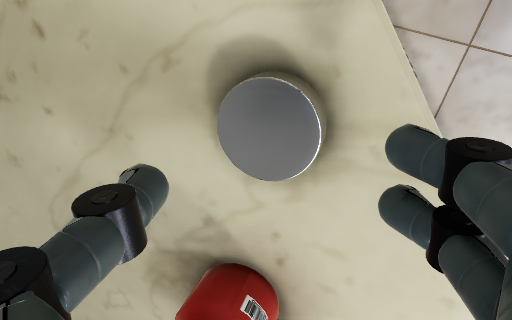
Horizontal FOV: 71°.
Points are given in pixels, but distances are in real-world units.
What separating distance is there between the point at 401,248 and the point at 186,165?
13.3 cm

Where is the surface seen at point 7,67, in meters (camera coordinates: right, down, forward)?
(-0.165, -0.061, 0.236)

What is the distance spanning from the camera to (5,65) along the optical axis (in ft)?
0.775

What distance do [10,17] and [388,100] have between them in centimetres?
22.9

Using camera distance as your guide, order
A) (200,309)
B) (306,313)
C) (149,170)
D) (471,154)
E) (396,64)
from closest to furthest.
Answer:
1. (471,154)
2. (149,170)
3. (396,64)
4. (200,309)
5. (306,313)

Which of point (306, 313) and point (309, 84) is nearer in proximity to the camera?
point (309, 84)

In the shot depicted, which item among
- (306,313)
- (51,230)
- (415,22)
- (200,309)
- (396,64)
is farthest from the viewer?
(415,22)

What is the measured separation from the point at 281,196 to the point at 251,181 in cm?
2.0

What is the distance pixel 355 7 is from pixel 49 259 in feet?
0.491

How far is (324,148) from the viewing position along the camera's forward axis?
187mm

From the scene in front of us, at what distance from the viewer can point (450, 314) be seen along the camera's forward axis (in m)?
0.200

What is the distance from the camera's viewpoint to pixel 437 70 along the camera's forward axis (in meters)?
0.911

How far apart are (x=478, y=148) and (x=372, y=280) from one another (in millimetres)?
136

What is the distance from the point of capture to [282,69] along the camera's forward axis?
7.03 inches

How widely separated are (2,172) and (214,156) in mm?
188

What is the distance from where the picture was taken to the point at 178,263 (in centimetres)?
25.5

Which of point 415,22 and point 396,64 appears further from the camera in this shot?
point 415,22

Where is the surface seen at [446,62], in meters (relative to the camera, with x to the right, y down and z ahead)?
(0.480, -0.246, 0.898)

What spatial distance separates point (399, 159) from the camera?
0.112 metres

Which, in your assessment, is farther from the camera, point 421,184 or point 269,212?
point 269,212

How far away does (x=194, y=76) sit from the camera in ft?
0.641

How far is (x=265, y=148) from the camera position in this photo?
0.588ft

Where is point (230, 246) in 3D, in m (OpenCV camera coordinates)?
(-0.017, 0.057, 0.233)
